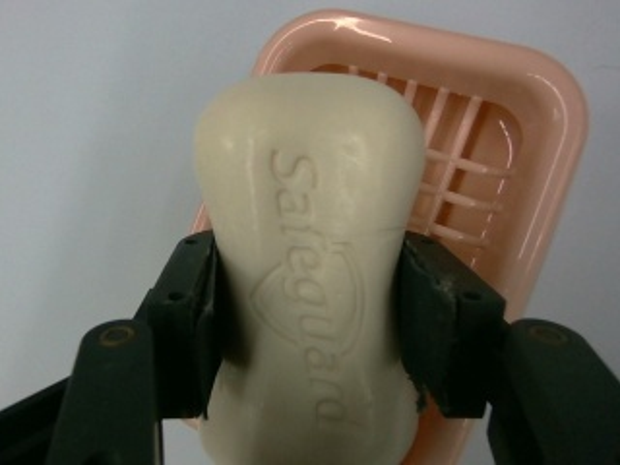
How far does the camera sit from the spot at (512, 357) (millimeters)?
67
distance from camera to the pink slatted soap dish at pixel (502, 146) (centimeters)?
12.6
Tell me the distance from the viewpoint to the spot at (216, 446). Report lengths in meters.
0.087
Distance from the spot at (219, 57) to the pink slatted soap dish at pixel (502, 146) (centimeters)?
10.6
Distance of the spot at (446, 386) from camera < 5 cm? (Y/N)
N.
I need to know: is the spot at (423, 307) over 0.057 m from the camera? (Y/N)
Y.
